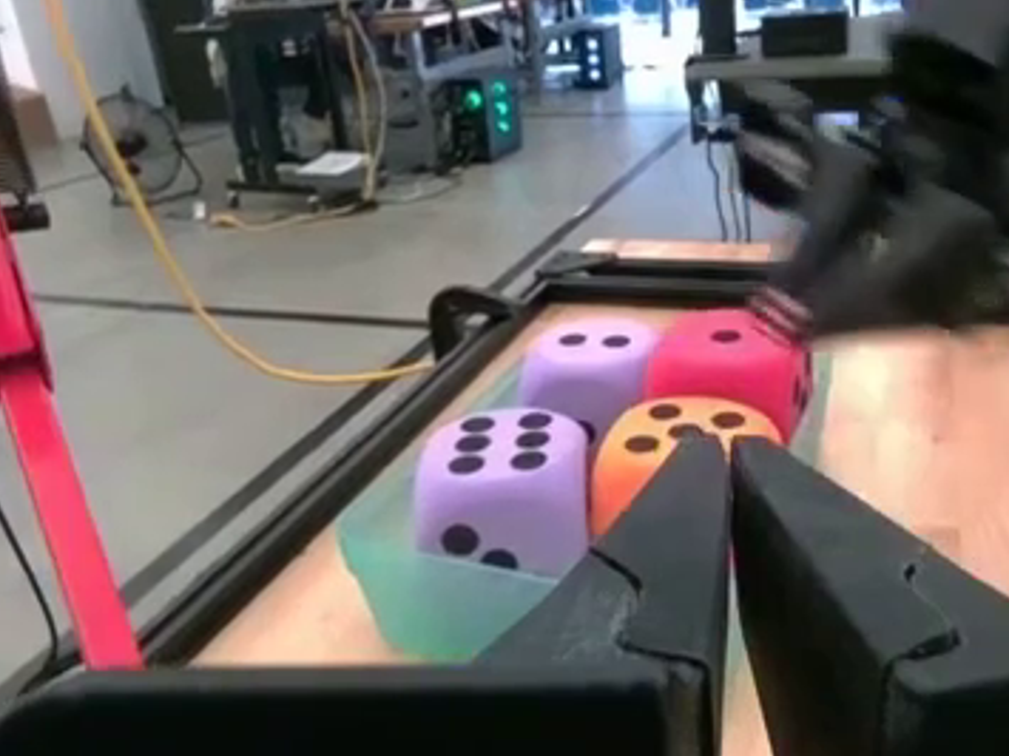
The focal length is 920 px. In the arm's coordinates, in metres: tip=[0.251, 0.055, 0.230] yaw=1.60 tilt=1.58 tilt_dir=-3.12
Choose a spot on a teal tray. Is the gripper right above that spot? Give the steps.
Teal tray: at (444, 603)
Where the gripper would land: below the image
Error right in the image ≈ -0.105 m
Error up in the image ≈ 0.228 m
Image right, in the arm's axes = (cos(yaw), sin(yaw)) = (cos(1.60), sin(1.60)) = (-0.029, 1.000)
Image up, in the arm's axes = (-sin(yaw), cos(yaw)) = (-1.000, -0.029)
Move = error right * image right + error up * image up = -0.105 * (-0.029, 1.000) + 0.228 * (-1.000, -0.029) = (-0.225, -0.112) m
Goal = tip + move = (0.251, 0.055) + (-0.225, -0.112) = (0.026, -0.057) m
Distance to move = sqrt((-0.225)^2 + (-0.112)^2) = 0.251 m
Lined up (within 0.02 m)? 0.251 >= 0.02, so no
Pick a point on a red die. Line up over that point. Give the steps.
Red die: at (723, 356)
Where the gripper would land: below the image
Error right in the image ≈ 0.025 m
Error up in the image ≈ 0.344 m
Image right, in the arm's axes = (cos(yaw), sin(yaw)) = (cos(1.60), sin(1.60)) = (-0.029, 1.000)
Image up, in the arm's axes = (-sin(yaw), cos(yaw)) = (-1.000, -0.029)
Move = error right * image right + error up * image up = 0.025 * (-0.029, 1.000) + 0.344 * (-1.000, -0.029) = (-0.345, 0.015) m
Goal = tip + move = (0.251, 0.055) + (-0.345, 0.015) = (-0.094, 0.070) m
Distance to move = sqrt((-0.345)^2 + 0.015^2) = 0.345 m
Lined up to begin with (within 0.02 m)? 0.345 >= 0.02, so no
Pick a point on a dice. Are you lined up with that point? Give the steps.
Dice: at (501, 470)
Where the gripper would land: below the image
Error right in the image ≈ -0.080 m
Error up in the image ≈ 0.263 m
Image right, in the arm's axes = (cos(yaw), sin(yaw)) = (cos(1.60), sin(1.60)) = (-0.029, 1.000)
Image up, in the arm's axes = (-sin(yaw), cos(yaw)) = (-1.000, -0.029)
Move = error right * image right + error up * image up = -0.080 * (-0.029, 1.000) + 0.263 * (-1.000, -0.029) = (-0.261, -0.088) m
Goal = tip + move = (0.251, 0.055) + (-0.261, -0.088) = (-0.010, -0.033) m
Distance to move = sqrt((-0.261)^2 + (-0.088)^2) = 0.275 m
Lined up (within 0.02 m)? 0.275 >= 0.02, so no
